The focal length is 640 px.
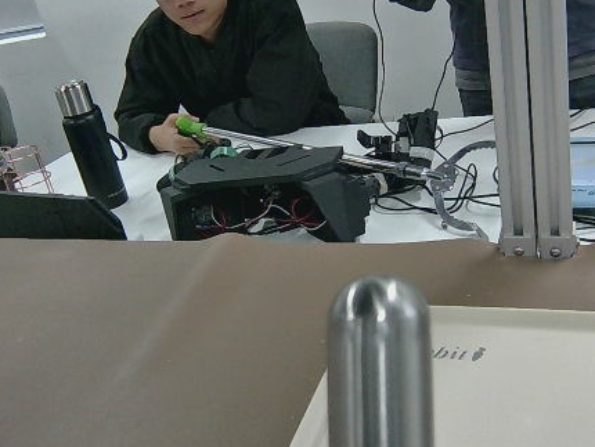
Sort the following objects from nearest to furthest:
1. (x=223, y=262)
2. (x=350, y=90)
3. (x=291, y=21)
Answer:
1. (x=223, y=262)
2. (x=291, y=21)
3. (x=350, y=90)

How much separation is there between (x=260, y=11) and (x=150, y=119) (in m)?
0.358

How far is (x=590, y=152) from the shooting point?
3.178 ft

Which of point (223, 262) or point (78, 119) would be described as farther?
point (78, 119)

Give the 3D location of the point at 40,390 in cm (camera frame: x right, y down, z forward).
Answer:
(-22.7, 14.8, 58.8)

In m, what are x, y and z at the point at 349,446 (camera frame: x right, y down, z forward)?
(0.009, 0.037, 0.108)

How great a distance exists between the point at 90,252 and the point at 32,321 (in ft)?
0.471

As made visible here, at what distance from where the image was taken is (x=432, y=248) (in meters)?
0.658

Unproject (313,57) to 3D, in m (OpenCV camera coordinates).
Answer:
(0.037, -0.388, 1.476)

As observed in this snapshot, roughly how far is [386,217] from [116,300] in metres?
0.442

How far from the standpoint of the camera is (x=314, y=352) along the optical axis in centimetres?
55.3

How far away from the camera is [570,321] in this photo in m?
0.507

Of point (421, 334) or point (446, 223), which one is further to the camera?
point (446, 223)

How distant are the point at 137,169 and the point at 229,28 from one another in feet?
1.225

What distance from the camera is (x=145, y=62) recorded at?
1.528m

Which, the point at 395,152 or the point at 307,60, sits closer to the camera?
the point at 395,152

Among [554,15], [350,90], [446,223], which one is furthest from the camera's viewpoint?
[350,90]

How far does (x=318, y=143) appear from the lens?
4.428ft

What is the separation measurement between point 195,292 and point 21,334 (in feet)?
0.603

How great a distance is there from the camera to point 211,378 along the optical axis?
0.552 m

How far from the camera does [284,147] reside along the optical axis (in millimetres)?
985

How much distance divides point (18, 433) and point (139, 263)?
0.867 ft

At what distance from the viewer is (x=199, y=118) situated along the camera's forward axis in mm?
1543
